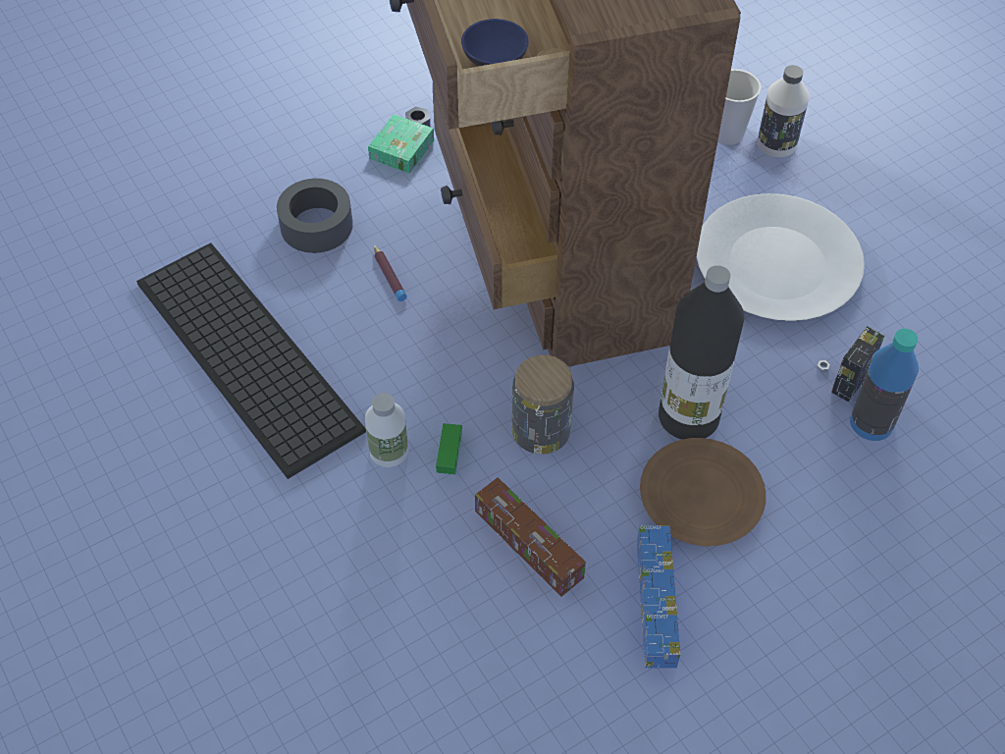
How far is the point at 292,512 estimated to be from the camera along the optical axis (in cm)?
182.9

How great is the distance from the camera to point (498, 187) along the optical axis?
1997 millimetres

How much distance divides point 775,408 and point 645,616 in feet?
1.34

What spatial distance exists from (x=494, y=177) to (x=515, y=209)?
73 millimetres

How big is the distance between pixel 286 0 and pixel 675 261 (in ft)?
3.38

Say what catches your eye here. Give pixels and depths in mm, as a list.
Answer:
- plate (703, 491): 1847 mm

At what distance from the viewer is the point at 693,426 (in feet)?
6.13

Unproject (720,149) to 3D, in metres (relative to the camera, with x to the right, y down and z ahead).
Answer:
(0.363, -0.378, 2.237)

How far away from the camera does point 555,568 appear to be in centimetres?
172.8

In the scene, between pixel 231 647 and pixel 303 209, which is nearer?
pixel 231 647

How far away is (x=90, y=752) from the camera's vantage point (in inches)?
64.27

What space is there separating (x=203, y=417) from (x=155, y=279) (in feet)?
0.86

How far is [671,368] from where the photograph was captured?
180.5 cm

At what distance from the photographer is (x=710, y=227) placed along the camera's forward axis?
2111 mm

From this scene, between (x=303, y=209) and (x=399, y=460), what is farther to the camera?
(x=303, y=209)

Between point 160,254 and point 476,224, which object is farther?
point 160,254

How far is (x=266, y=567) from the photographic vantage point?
5.839ft

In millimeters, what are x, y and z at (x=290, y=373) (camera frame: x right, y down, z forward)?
(-307, -5, 1946)
